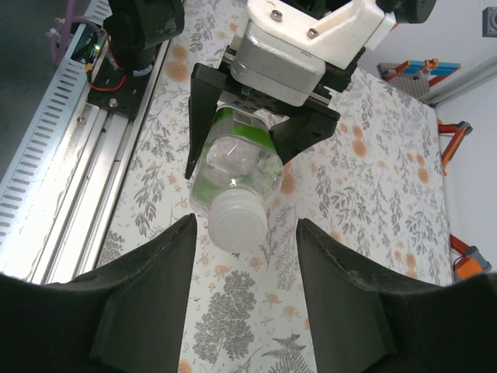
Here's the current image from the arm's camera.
> Distance-wise, which is closer to the fingertips: the slotted metal rail or the whitish bottle cap? Return JSON.
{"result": "whitish bottle cap"}
